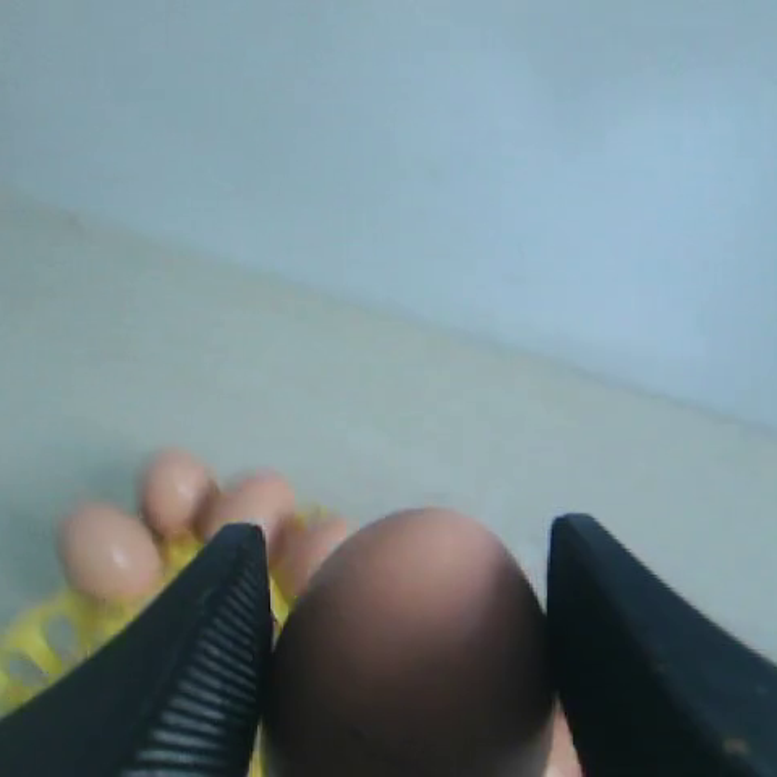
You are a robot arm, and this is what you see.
**Question:** the depth at the brown egg seen at (x=109, y=551)?
(A) 1.861 metres
(B) 0.870 metres
(C) 0.407 metres
**Answer:** (C) 0.407 metres

**Question:** The brown egg seen at (x=109, y=551) width?
(A) 0.074 metres
(B) 0.048 metres
(C) 0.113 metres
**Answer:** (B) 0.048 metres

